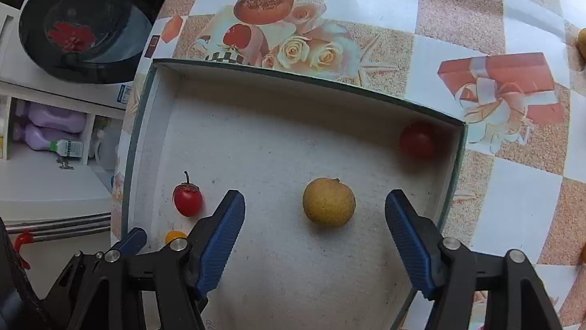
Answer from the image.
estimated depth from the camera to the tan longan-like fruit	12 cm
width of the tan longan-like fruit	3 cm
